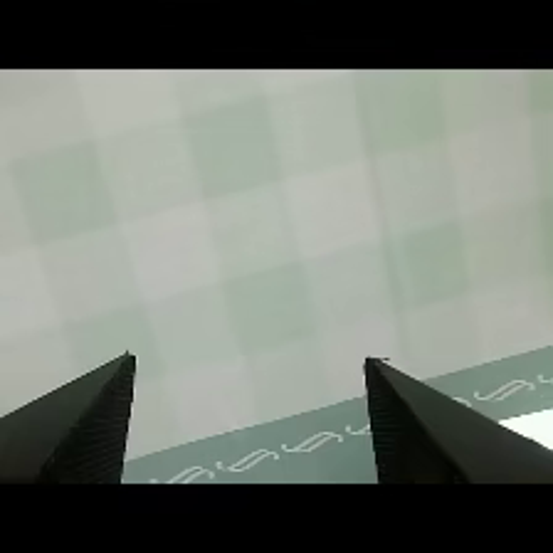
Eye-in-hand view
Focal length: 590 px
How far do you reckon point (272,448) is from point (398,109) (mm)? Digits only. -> 177
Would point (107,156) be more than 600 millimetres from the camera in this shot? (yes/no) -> No.
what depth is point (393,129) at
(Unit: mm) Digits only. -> 268
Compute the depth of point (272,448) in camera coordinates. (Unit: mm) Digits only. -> 307
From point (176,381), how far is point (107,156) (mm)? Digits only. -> 112
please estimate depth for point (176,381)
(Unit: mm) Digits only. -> 293
